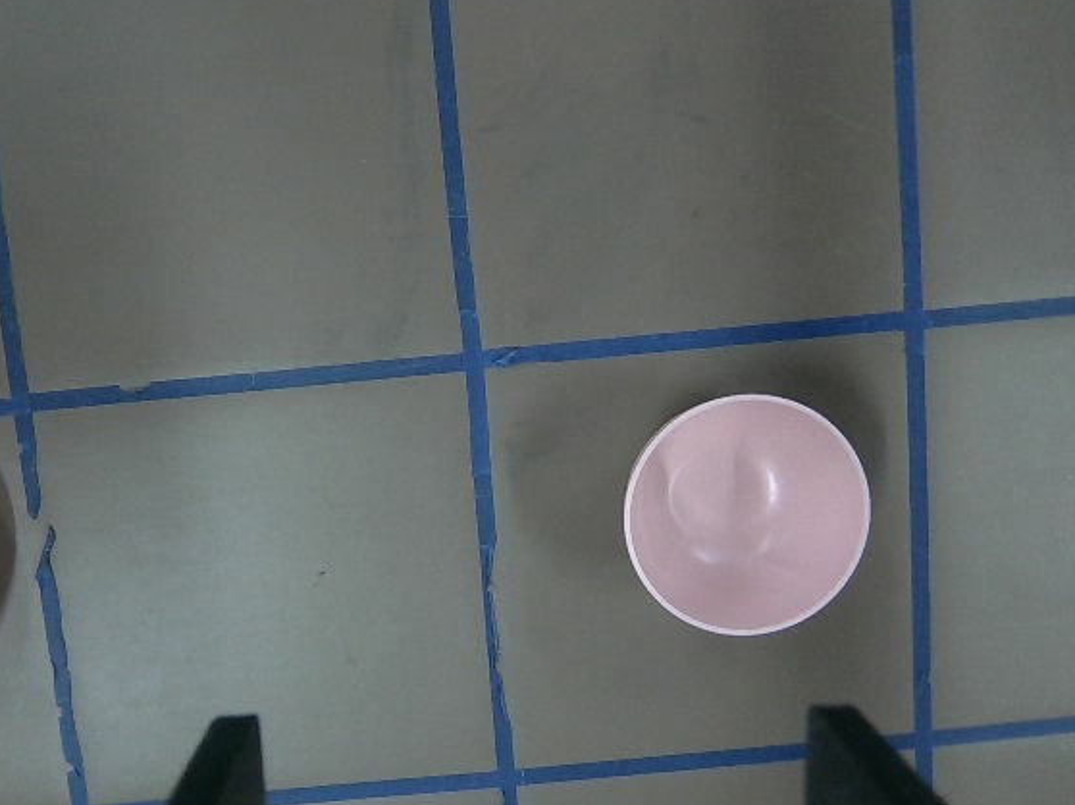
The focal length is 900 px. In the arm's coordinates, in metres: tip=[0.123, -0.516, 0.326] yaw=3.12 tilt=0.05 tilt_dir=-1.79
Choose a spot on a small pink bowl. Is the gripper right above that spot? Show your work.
Small pink bowl: at (744, 515)
Spot straight below the gripper: (484, 481)
Gap right in the picture ≈ 0.141 m
Gap up in the picture ≈ -0.022 m
Picture right, in the arm's axes = (cos(yaw), sin(yaw)) = (cos(3.12), sin(3.12)) = (-1.000, 0.022)
Picture up, in the arm's axes = (-sin(yaw), cos(yaw)) = (-0.022, -1.000)
Move = gap right * picture right + gap up * picture up = 0.141 * (-1.000, 0.022) + (-0.022) * (-0.022, -1.000) = (-0.141, 0.025) m
New position = tip + move = (0.123, -0.516) + (-0.141, 0.025) = (-0.018, -0.491) m
Distance to move = sqrt((-0.141)^2 + 0.025^2) = 0.143 m
Lined up (within 0.02 m)? 0.143 >= 0.02, so no
